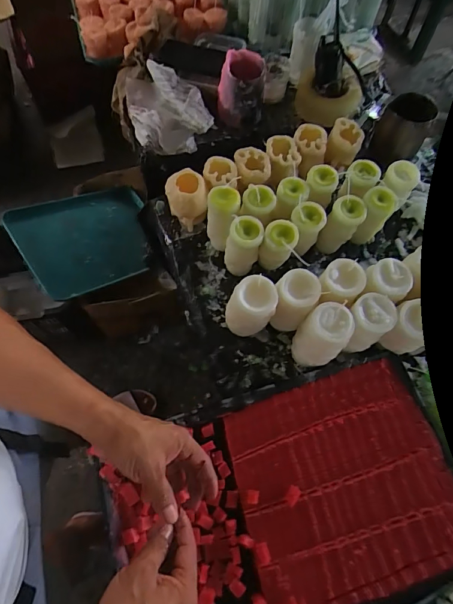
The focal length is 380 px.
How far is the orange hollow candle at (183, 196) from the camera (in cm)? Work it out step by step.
Edge pixels: (188, 168), (188, 231)
Actual span: about 11.4 cm
Apparent span = 231 - 168 = 63 px
Depth = focal length * actual span / apparent span = 380 * 11.4 / 63 = 68.8 cm
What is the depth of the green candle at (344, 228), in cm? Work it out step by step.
Edge pixels: (354, 196), (327, 254)
Actual span: about 11.1 cm
Apparent span = sqrt((354 - 327)^2 + (254 - 196)^2) = 64 px
Depth = focal length * actual span / apparent span = 380 * 11.1 / 64 = 65.9 cm
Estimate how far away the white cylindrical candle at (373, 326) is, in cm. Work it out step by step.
Edge pixels: (368, 292), (368, 348)
Actual span: about 8.3 cm
Apparent span = 348 - 292 = 56 px
Depth = focal length * actual span / apparent span = 380 * 8.3 / 56 = 56.3 cm
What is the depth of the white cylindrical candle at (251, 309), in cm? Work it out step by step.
Edge pixels: (251, 275), (251, 336)
Actual span: about 9.3 cm
Apparent span = 336 - 275 = 61 px
Depth = focal length * actual span / apparent span = 380 * 9.3 / 61 = 57.9 cm
